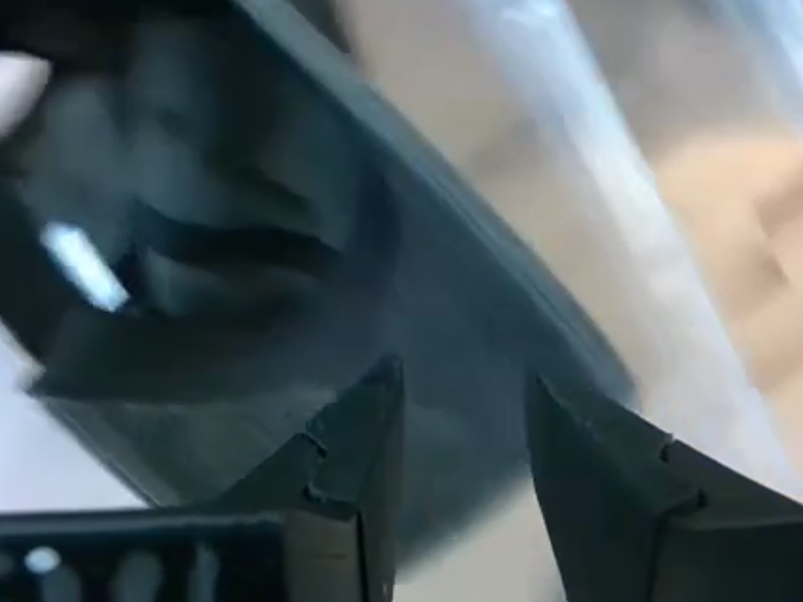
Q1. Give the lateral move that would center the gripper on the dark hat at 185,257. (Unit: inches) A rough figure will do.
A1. 3 inches to the left or so.

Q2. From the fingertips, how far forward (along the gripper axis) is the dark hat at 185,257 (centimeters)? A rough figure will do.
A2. 10 centimeters from the fingertips.

